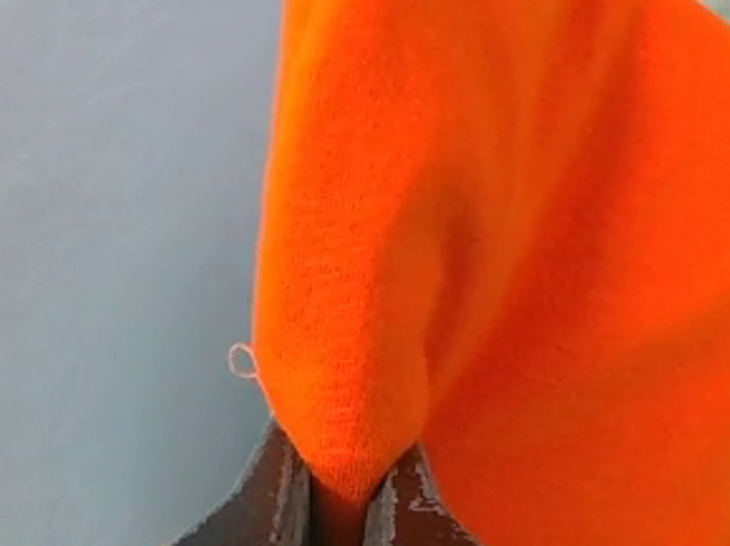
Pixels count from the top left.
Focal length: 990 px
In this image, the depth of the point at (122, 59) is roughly 0.40 m.
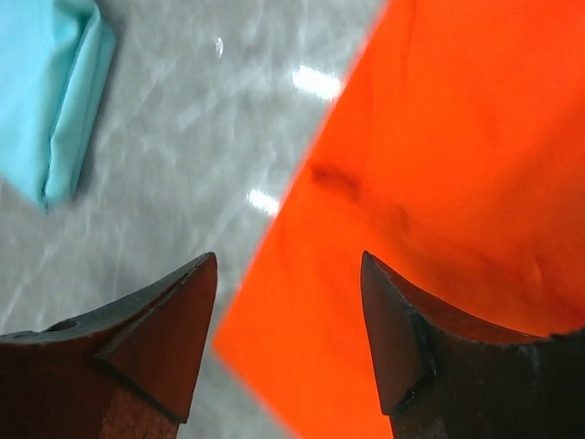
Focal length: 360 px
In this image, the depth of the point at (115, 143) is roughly 0.31 m.
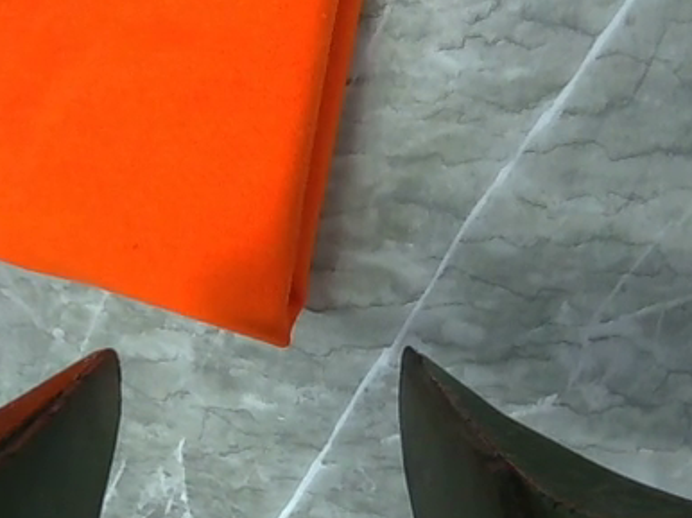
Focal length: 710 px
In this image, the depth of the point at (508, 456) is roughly 0.09 m.
